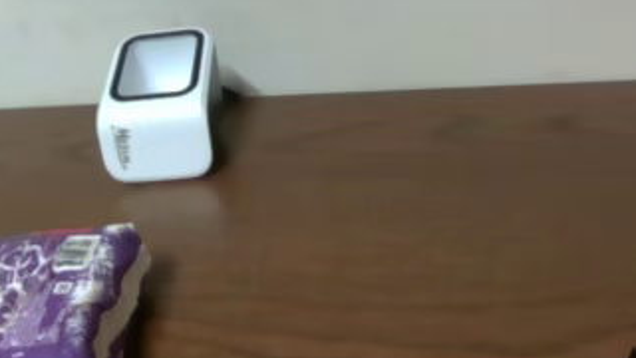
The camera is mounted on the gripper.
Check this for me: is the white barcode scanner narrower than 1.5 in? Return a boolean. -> false
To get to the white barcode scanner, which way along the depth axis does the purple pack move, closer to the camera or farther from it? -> farther
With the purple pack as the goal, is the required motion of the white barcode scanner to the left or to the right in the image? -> left
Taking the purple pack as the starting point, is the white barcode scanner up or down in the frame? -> up
